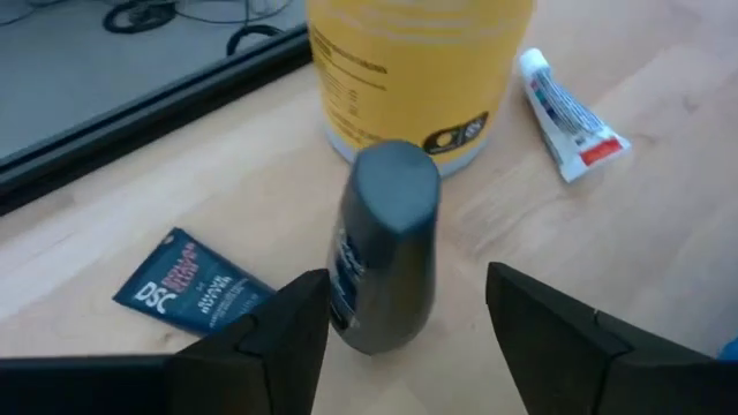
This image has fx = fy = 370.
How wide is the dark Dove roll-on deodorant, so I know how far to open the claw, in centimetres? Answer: 3.2
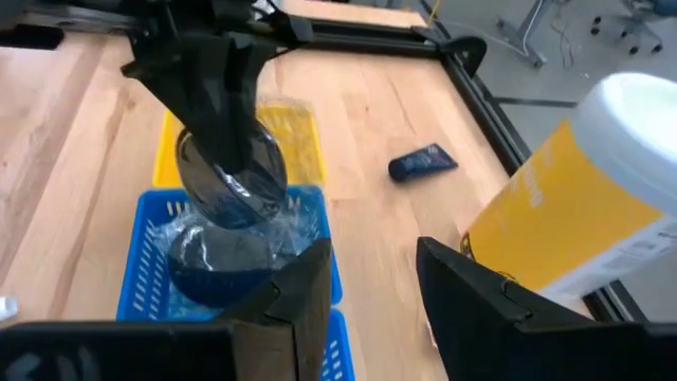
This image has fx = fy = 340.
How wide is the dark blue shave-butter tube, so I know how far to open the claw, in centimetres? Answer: 3.3
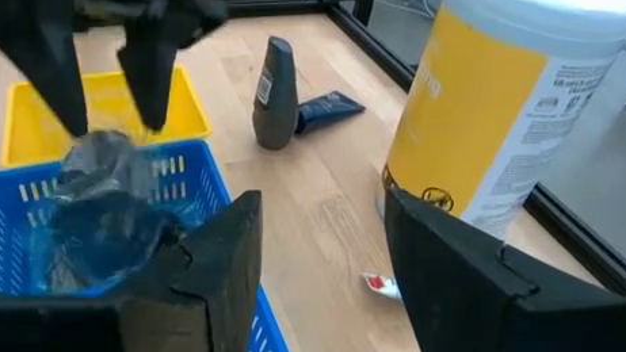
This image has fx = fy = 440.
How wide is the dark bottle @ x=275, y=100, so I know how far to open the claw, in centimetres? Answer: 3.6
